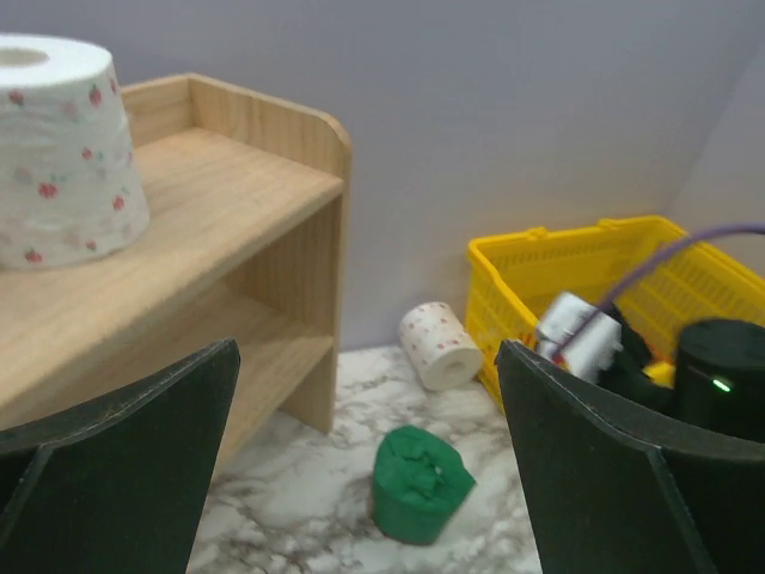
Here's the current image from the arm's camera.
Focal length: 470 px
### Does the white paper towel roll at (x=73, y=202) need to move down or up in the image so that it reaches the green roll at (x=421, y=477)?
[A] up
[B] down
[B] down

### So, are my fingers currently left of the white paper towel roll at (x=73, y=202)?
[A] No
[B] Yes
[A] No

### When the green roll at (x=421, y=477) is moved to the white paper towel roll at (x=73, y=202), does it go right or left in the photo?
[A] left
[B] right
[A] left

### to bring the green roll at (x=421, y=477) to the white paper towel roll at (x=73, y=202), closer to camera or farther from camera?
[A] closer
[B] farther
[A] closer

